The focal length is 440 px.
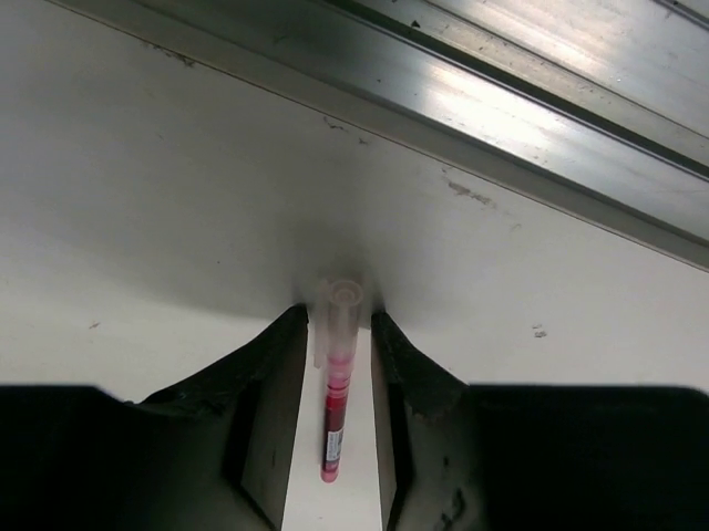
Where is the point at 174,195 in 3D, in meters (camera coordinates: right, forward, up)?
(-0.049, 0.117, 0.020)

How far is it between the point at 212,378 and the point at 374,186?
6.1 centimetres

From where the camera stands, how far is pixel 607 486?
0.029 meters

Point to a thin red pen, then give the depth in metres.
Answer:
[334, 416], 0.179 metres

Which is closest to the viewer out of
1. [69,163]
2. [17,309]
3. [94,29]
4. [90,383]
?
[94,29]

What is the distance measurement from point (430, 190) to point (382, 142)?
0.019 m

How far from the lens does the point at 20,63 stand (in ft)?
0.310

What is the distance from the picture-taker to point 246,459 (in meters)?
0.074

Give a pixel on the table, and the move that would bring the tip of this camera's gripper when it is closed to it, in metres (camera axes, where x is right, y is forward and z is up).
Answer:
[134,200], offset (-0.054, -0.031, 0.035)

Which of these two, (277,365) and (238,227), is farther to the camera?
(238,227)

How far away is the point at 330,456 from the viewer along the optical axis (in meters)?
0.205

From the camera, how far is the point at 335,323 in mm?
145

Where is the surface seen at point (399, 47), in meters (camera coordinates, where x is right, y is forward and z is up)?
(0.010, 0.099, 0.051)

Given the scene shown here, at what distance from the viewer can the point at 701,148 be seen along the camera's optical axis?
0.113 metres

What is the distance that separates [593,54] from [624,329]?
0.094 m

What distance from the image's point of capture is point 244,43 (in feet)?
0.318

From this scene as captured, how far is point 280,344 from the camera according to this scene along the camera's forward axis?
0.107m

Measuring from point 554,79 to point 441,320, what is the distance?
7.9 centimetres

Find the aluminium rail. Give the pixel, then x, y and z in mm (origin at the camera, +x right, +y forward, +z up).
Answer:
(532, 122), at (45, 110, 37)

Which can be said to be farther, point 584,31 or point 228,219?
point 228,219
